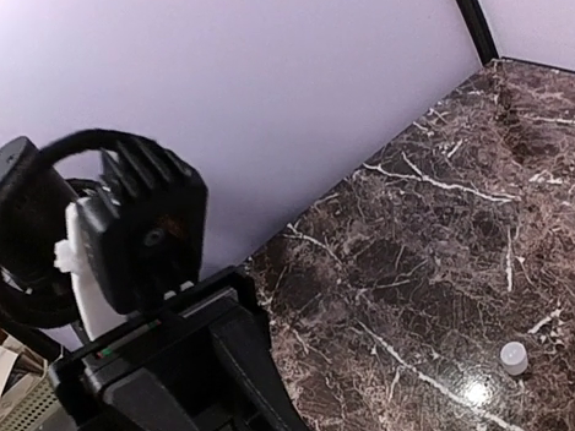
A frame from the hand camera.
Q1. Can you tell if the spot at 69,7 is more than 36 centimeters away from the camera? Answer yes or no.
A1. Yes.

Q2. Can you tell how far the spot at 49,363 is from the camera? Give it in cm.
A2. 67.0

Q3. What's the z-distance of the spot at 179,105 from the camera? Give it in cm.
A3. 59.7

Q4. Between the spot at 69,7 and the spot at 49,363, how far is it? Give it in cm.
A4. 60.9

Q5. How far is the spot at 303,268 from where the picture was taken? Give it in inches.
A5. 23.3

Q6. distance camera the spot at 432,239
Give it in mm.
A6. 495

